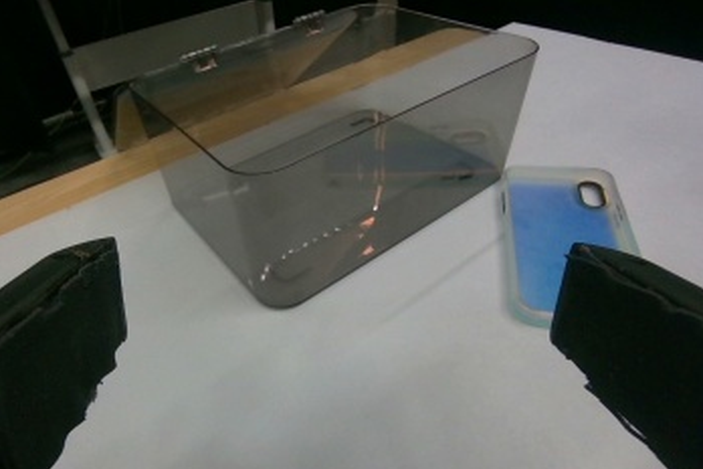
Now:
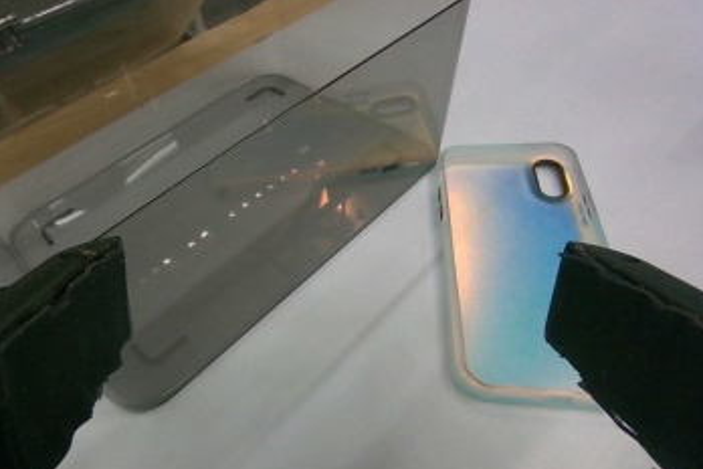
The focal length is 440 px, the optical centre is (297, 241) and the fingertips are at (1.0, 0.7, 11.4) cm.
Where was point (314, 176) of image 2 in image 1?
[405, 178]
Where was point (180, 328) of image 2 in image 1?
[307, 262]
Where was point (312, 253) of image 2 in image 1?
[402, 227]
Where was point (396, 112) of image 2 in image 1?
[470, 142]
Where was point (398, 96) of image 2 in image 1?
[472, 131]
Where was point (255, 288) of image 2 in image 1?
[364, 239]
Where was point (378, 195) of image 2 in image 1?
[455, 194]
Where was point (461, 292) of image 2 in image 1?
[518, 258]
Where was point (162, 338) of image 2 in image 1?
[293, 267]
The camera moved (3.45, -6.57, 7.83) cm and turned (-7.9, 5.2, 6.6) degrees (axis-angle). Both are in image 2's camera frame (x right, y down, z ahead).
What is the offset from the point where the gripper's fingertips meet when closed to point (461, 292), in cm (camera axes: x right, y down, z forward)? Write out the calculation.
In image 1: (518, 258)
Lens distortion: small
With the camera's turn undone = (518, 258) rotated by (7.9, -5.2, -6.6) degrees = (469, 175)
Disparity in y = 175 - 292 = -117 px
Pixels from centre = 175 - 241 = -66 px
Depth = (focal length × move down - pixels from centre × move ahead) / disparity = (440 × (-6.57) - (-66) × 7.83) / (-117) = (-2890.8 - (-516.78)) / (-117) = -2374.02 / (-117) = 20.3 cm
Right of the camera = (x - centre x) × depth / focal length = (461 - 297) × 20.3 / 440 = 7.6 cm
Down from the camera = (y - centre y) × depth / focal length = (292 - 241) × 20.3 / 440 = 2.4 cm
Offset = (right, down, depth) - fingertips = (7.6, 2.4, 20.3) - (1.0, 0.7, 11.4) = (6.6, 1.7, 8.9) cm
Between the fingers? no
